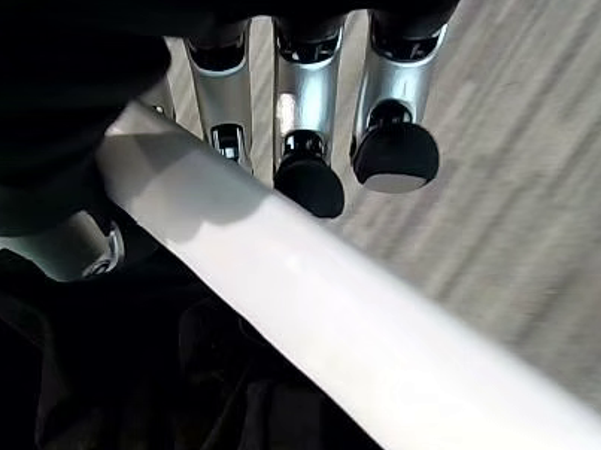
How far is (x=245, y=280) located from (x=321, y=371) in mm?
22

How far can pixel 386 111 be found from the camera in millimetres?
129

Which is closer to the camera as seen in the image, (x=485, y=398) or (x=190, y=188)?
(x=485, y=398)

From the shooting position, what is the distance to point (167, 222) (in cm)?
9.3

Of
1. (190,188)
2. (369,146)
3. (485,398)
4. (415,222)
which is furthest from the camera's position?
(415,222)

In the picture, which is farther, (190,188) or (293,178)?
(293,178)

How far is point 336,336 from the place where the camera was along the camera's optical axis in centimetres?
7.6

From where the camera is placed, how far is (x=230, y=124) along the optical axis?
13.9 cm

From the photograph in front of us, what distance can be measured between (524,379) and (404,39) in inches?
3.06

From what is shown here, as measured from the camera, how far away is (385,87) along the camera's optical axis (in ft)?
0.413

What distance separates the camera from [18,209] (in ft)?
0.223

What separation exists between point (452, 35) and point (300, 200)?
2.199 ft

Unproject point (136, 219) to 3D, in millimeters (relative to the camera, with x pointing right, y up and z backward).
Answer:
(-35, 1, -98)

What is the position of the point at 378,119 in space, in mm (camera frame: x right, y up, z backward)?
(20, 27, -131)

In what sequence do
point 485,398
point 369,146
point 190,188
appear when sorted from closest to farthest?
point 485,398
point 190,188
point 369,146

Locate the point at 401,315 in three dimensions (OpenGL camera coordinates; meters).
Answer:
(0.016, -0.014, -0.074)

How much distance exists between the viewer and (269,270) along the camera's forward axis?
0.084 meters

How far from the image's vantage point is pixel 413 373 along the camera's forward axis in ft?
0.229

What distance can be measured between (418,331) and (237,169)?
0.045 meters

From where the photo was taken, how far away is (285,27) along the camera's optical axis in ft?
0.385

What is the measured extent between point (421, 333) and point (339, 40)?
89 mm

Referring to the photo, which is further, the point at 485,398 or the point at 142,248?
the point at 142,248
